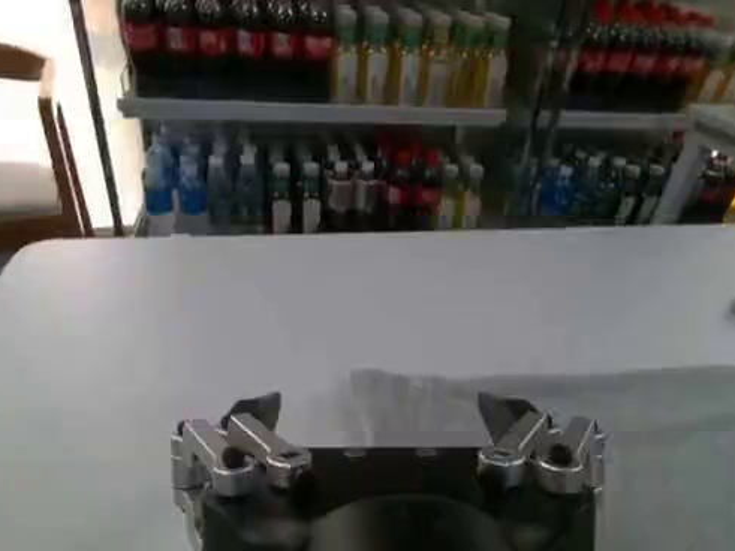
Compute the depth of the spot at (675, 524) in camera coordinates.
It's about 0.238 metres away.

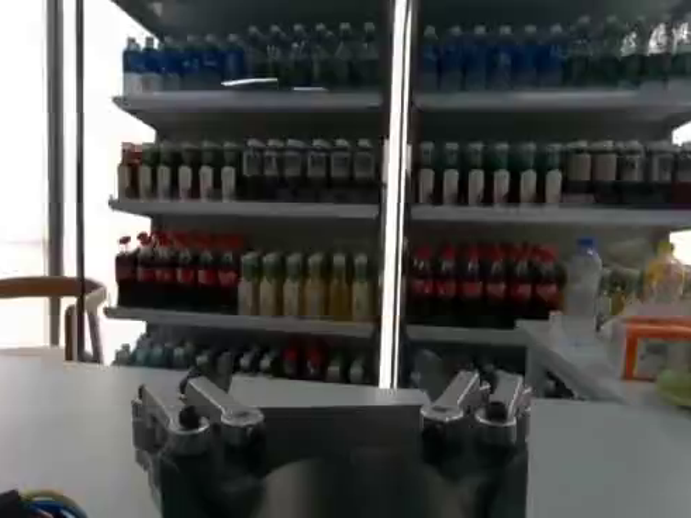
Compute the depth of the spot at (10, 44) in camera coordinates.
It's about 2.119 metres away.

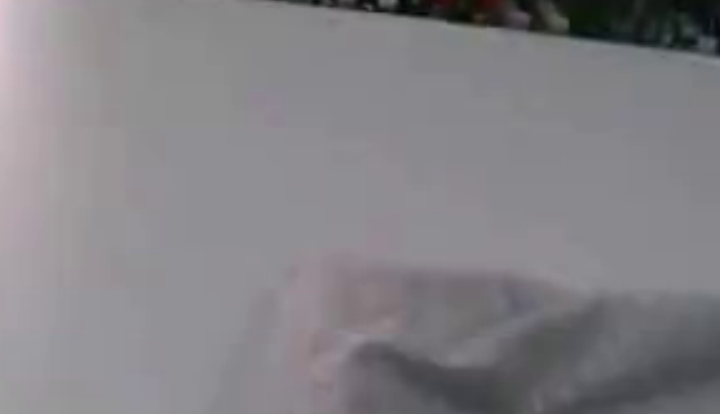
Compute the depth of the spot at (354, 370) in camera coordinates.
It's about 0.252 metres away.

